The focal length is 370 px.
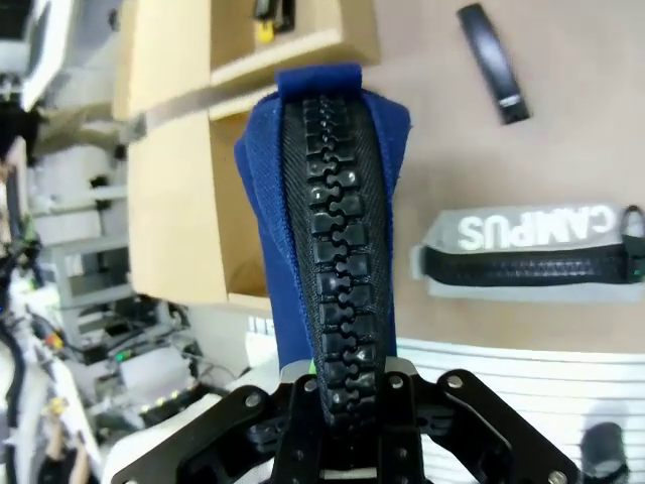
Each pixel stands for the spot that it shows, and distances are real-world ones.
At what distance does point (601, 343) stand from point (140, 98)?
648 millimetres

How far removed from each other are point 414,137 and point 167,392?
7.741 feet

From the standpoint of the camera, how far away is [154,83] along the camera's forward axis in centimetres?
43.4

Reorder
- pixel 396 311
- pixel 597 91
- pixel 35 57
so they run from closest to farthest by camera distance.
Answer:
pixel 597 91
pixel 396 311
pixel 35 57

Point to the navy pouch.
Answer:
(323, 231)

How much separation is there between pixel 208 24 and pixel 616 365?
729 millimetres

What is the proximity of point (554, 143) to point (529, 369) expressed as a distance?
34.0 centimetres

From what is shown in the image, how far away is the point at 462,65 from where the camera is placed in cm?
32.5

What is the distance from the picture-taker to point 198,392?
221.0 centimetres

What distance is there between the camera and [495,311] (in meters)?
0.353

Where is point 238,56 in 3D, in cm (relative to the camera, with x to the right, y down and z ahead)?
(-11.2, -25.6, 43.2)

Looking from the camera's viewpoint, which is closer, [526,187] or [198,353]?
[526,187]

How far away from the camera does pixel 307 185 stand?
0.308ft

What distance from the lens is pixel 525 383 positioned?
1.546 feet

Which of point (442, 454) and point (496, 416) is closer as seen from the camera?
point (496, 416)

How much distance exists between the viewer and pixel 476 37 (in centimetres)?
27.0

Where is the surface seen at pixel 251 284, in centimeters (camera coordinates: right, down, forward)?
(-9.2, 4.4, 46.5)

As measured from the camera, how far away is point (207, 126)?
0.410 meters
